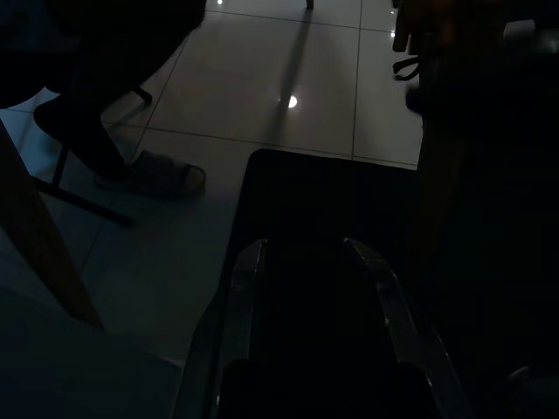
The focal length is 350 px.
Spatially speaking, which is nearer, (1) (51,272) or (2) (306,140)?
(1) (51,272)

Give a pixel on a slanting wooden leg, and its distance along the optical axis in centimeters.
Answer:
(39,253), 44.5 centimeters

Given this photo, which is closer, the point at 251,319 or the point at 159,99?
the point at 251,319

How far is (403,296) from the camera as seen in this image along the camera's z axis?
82 mm

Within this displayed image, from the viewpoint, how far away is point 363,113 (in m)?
1.038

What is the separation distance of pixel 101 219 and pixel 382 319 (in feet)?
2.968

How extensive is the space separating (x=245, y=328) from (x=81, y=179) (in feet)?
3.244

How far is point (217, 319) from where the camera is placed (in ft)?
0.251

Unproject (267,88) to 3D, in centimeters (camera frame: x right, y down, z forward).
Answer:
(-3.8, -37.7, 107.9)

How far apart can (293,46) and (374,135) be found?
456mm

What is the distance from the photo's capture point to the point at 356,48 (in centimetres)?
119.4

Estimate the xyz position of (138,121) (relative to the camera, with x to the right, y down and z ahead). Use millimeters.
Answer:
(-407, -254, 998)

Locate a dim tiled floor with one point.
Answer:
[261, 79]

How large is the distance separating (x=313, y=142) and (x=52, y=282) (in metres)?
0.703

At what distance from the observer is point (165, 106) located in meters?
1.031

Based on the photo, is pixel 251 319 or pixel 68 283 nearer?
pixel 251 319

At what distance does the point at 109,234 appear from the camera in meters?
0.834

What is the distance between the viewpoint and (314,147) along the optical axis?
3.168 ft

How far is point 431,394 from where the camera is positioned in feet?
0.206
